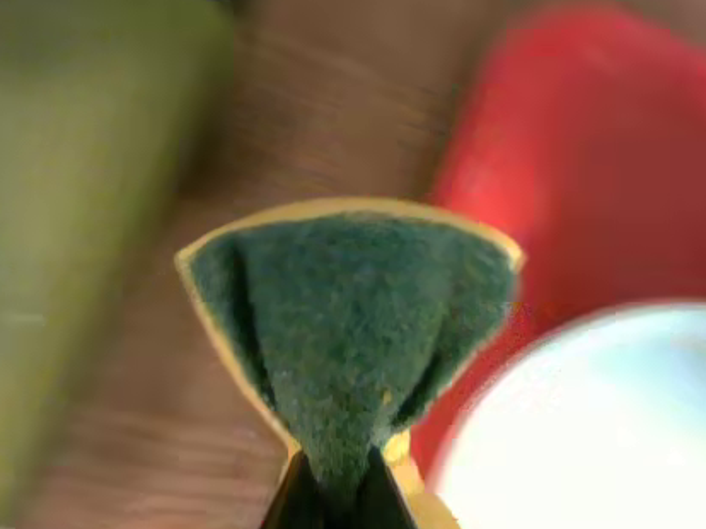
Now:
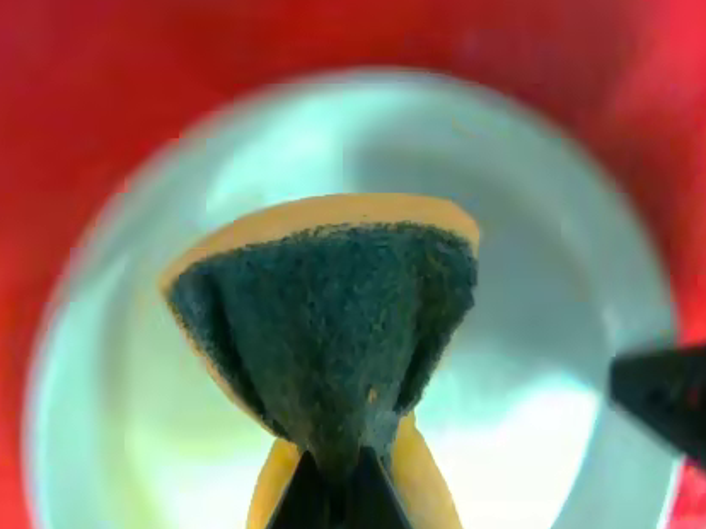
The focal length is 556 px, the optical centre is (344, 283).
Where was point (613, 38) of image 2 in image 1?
out of view
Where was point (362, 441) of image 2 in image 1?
on the gripper
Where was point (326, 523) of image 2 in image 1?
on the gripper
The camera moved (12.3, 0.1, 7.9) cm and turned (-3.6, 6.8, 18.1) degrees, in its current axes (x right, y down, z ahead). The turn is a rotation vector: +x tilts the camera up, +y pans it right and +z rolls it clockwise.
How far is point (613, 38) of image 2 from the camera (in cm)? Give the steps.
Same point in image 1: out of view, so can't triangulate
Depth ≈ 20.7 cm
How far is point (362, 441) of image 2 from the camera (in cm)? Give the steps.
Same point in image 1: it moves with the camera, so can't triangulate
Depth ≈ 8.7 cm
